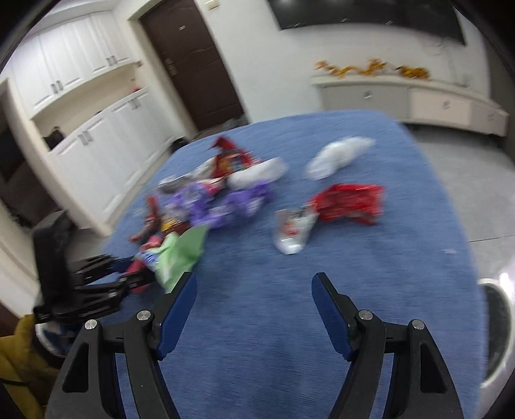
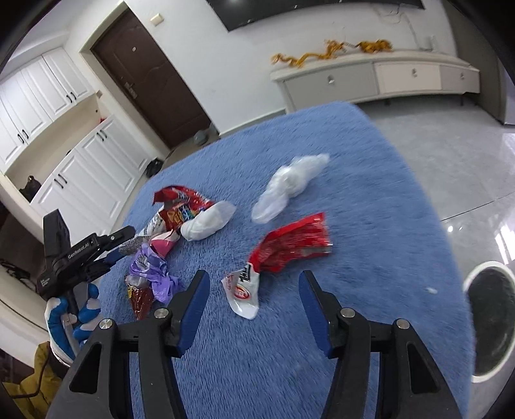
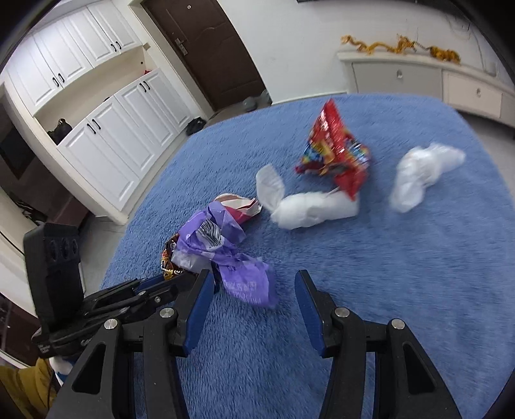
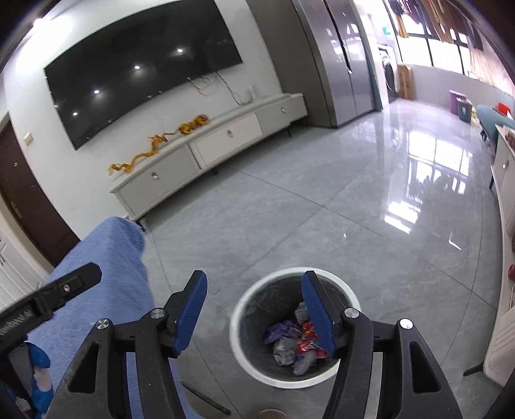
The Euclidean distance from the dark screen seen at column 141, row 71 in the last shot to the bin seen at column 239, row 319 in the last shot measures 1668 millimeters.
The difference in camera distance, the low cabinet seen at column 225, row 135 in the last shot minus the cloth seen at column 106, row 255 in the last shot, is 1064 millimeters.
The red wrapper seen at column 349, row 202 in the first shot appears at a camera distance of 155 millimeters.
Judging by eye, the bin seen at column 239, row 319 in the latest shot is 369 millimeters from the camera.
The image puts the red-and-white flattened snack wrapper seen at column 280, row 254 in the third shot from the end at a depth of 156 millimeters.
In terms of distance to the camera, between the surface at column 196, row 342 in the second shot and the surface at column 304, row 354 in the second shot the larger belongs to the surface at column 196, row 342 in the second shot.
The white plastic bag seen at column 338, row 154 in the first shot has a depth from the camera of 204 millimeters.
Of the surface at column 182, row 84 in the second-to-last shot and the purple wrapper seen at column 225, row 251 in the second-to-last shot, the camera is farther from the surface at column 182, row 84 in the second-to-last shot.
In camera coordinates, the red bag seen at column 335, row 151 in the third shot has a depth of 132 millimeters.
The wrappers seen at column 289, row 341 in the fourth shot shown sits 420 millimeters from the camera.
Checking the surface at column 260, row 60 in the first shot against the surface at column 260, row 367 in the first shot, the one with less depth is the surface at column 260, row 367 in the first shot.
